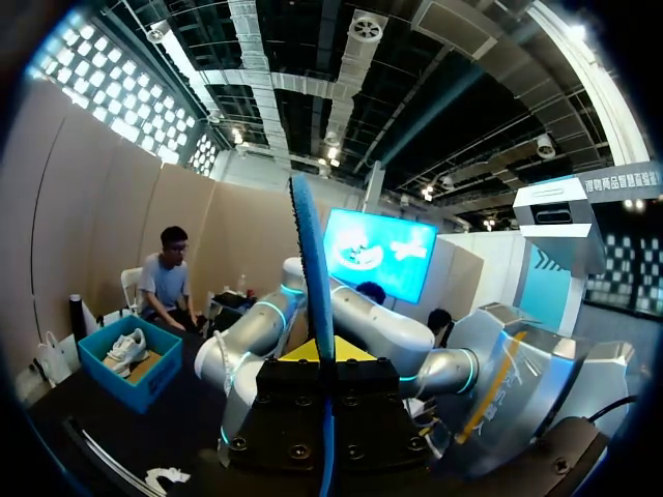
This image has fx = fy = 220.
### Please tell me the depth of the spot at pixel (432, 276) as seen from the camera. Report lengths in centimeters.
About 219.8 centimeters.

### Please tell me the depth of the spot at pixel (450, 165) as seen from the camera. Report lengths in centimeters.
About 513.6 centimeters.

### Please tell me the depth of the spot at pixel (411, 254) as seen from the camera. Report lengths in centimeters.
About 166.8 centimeters.

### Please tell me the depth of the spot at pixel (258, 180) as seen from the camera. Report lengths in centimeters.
About 712.5 centimeters.

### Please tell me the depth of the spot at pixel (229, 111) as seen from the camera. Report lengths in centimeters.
About 497.5 centimeters.

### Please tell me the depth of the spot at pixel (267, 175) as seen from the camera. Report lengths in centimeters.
About 716.9 centimeters.

